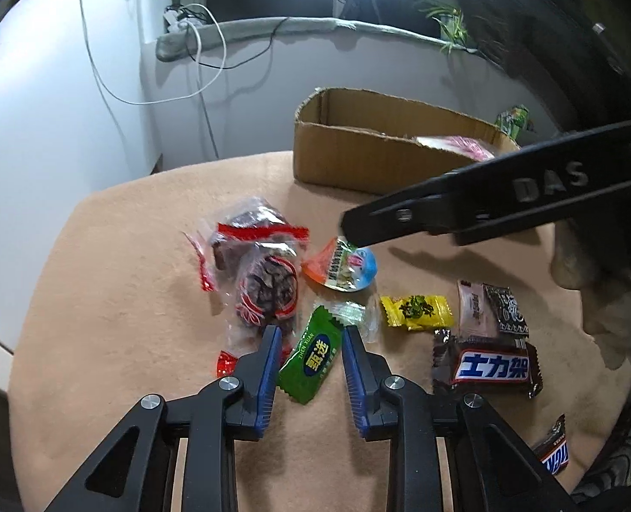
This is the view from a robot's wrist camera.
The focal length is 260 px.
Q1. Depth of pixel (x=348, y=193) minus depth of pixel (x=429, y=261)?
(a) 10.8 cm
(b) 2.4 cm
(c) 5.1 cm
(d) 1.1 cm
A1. (c)

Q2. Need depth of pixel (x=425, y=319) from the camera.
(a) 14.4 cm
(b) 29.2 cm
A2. (a)

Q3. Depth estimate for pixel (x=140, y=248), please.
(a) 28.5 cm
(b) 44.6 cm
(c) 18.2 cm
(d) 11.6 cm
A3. (c)

